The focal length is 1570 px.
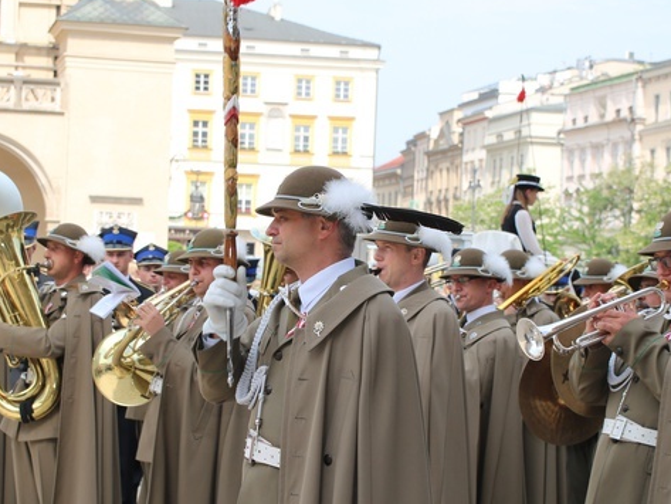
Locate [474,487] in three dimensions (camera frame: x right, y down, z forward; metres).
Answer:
(0.72, 1.22, 8.14)

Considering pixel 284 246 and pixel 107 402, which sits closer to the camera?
pixel 284 246

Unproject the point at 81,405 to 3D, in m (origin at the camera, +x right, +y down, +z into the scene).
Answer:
(-1.41, 0.85, 8.72)

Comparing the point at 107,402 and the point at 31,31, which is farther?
the point at 31,31

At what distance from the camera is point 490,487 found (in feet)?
29.5

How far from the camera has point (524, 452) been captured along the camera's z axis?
32.4 ft

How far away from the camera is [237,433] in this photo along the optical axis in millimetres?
7581

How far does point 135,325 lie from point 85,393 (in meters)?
0.97

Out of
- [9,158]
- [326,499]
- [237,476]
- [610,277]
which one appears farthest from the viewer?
[9,158]

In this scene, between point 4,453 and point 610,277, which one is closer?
point 4,453

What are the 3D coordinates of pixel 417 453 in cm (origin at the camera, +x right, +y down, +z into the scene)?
(29, 72, 558)

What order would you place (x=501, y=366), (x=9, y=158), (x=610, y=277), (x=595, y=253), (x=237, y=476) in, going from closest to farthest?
(x=237, y=476) < (x=501, y=366) < (x=610, y=277) < (x=9, y=158) < (x=595, y=253)

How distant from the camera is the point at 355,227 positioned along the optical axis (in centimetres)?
587

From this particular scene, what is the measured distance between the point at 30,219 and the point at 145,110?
38.3 meters

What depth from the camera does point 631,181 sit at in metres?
76.5

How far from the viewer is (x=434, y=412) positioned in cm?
724

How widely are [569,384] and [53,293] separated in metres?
3.16

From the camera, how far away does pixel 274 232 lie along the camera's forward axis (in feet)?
19.3

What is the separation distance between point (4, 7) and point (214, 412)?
159 ft

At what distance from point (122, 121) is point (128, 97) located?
778 mm

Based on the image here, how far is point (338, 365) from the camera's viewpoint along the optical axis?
561cm

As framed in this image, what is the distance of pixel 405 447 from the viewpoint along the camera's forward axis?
18.3ft

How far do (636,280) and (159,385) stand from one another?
3444 mm
